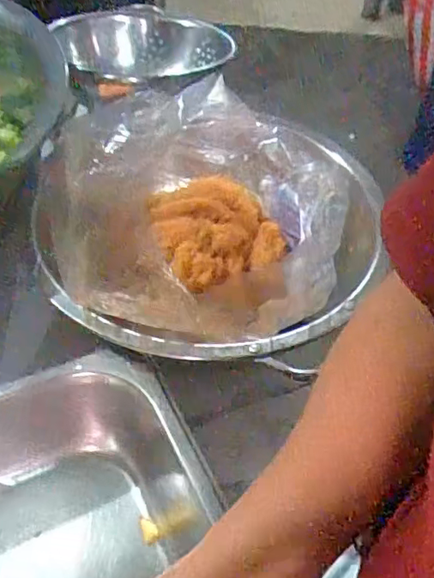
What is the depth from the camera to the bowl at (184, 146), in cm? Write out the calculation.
Edge pixels: (31, 216), (378, 216)
Physical span parallel to the image plane ≈ 32.1 cm
Span in the image = 378 - 31 = 347 px
Focal length ≈ 570 px
Depth = focal length × physical span / span in the image = 570 × 32.1 / 347 = 52.7 cm
